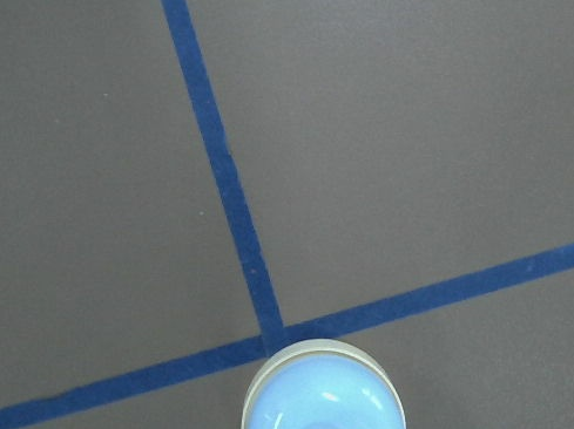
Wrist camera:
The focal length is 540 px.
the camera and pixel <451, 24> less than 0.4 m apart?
yes

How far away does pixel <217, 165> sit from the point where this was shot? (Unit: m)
~0.24 m

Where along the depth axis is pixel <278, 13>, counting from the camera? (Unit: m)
~0.23 m

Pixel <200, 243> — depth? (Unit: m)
~0.23 m

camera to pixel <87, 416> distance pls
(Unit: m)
~0.24 m

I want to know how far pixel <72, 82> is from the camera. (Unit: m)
~0.23 m

